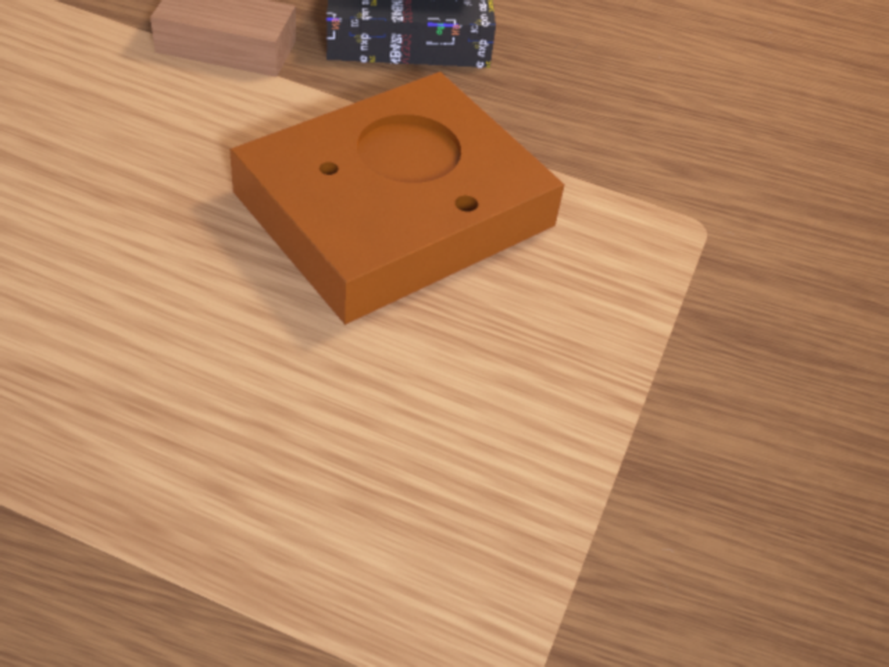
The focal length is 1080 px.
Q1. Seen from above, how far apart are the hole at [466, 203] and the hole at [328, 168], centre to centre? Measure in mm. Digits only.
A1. 57

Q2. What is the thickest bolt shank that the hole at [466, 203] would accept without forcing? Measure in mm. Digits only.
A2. 9

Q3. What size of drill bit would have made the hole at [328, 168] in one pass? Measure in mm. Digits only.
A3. 8

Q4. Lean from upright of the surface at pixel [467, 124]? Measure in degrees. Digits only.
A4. 90

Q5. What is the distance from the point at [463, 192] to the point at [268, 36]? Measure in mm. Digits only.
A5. 134

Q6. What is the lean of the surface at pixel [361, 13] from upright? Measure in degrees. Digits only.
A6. 88

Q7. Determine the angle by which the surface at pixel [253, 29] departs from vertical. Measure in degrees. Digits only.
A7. 89

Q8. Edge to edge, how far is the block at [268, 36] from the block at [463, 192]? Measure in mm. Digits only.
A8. 59

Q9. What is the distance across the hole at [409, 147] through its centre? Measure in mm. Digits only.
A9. 43

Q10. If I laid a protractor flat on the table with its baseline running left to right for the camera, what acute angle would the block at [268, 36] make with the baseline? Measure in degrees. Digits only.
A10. 12

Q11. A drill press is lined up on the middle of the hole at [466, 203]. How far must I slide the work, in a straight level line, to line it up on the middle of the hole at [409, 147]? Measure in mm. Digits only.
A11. 39

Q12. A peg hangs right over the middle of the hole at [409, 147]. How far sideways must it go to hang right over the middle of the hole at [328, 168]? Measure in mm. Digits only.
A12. 36

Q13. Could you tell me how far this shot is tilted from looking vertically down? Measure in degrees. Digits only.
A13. 41

